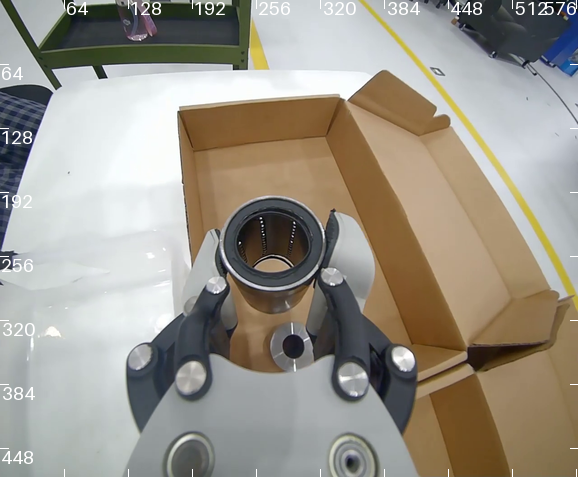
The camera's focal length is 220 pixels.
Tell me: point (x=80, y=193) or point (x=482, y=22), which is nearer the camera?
point (x=80, y=193)
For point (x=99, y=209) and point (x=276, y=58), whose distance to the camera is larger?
point (x=276, y=58)
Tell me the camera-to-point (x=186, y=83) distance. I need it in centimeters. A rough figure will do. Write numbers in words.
thirty-five centimetres
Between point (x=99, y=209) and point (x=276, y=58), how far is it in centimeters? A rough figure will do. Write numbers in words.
one hundred sixty-four centimetres
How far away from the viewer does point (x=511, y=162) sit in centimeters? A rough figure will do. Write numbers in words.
one hundred thirty centimetres
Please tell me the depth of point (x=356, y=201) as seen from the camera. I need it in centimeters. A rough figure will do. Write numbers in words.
twenty-nine centimetres
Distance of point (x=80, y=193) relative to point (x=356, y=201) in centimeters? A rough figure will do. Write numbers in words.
thirty-five centimetres
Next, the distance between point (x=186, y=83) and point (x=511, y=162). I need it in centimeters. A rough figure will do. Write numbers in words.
one hundred ninety-one centimetres
